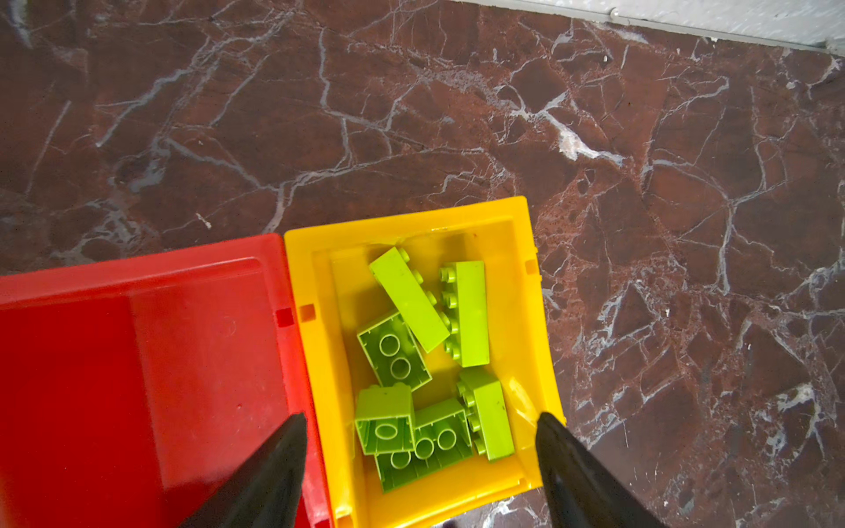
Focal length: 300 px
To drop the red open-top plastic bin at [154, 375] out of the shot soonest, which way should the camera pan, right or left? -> Right
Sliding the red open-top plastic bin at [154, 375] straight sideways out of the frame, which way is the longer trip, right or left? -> Right
